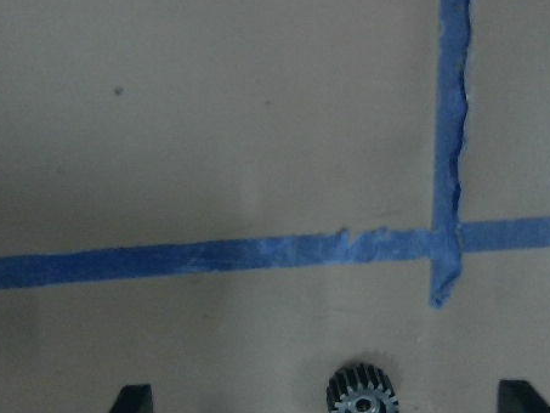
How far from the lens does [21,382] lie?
17.7 cm

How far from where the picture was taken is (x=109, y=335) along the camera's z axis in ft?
0.573

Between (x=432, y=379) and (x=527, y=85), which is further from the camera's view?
(x=432, y=379)

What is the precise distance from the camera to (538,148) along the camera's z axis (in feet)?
0.546

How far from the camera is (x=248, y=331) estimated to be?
17.7cm

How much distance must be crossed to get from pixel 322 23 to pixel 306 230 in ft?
0.195

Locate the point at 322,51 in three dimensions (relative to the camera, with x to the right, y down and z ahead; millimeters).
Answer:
(13, -43, 155)

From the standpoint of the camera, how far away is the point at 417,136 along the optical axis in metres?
0.163

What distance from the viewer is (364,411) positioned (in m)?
0.181

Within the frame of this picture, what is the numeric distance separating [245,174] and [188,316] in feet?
0.158

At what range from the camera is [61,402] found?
180 millimetres

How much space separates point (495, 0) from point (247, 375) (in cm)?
13.4

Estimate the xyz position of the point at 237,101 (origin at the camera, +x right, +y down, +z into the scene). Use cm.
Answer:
(-1.1, -2.9, 15.7)

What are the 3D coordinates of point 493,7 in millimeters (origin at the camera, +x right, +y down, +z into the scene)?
(61, -55, 154)

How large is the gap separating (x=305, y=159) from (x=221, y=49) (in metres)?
0.039

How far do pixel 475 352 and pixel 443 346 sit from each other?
0.43 inches

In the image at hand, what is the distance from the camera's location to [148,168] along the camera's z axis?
0.529ft

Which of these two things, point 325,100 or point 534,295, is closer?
point 325,100

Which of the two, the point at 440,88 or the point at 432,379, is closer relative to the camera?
the point at 440,88

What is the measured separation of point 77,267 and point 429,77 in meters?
0.117

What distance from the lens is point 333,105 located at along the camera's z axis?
6.27 inches
